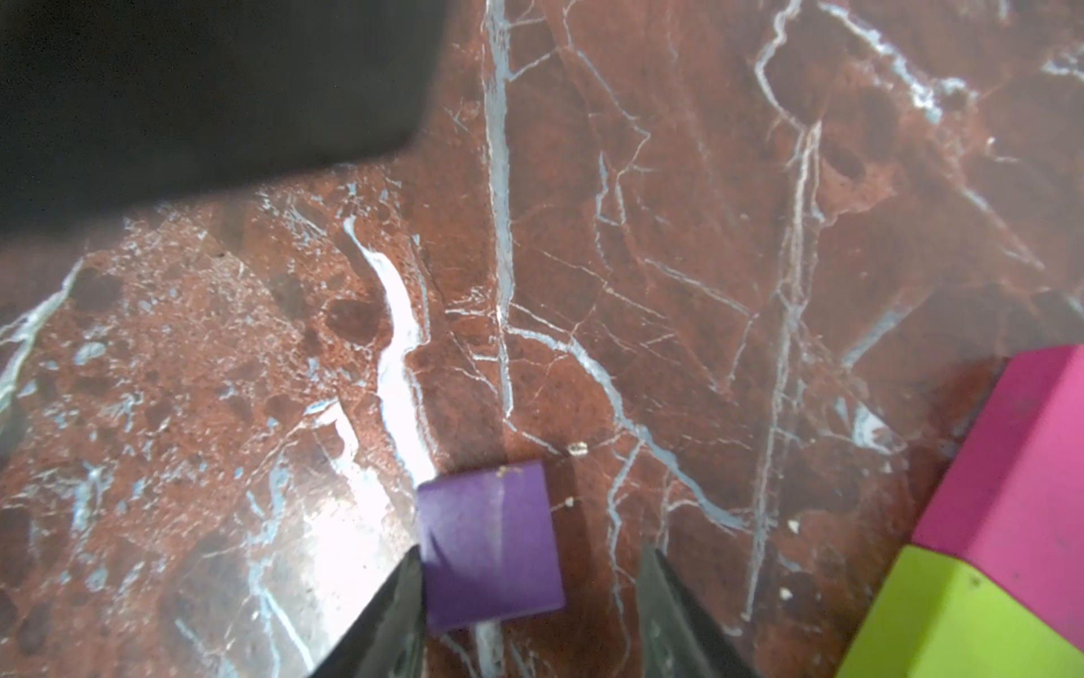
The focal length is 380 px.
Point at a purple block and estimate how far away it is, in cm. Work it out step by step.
Pixel: (491, 566)
Edges: (421, 558), (554, 535)
Apparent size = sqrt((554 - 421)**2 + (558 - 535)**2) = 135 px
Real size ~ 3.0 cm
Distance = focal length * real size / apparent size = 380 * 3.0 / 135 = 8.4 cm
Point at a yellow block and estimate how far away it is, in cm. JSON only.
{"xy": [943, 627], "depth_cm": 8.0}
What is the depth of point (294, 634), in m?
0.096
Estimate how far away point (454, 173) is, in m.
0.124
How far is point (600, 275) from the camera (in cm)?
11.5
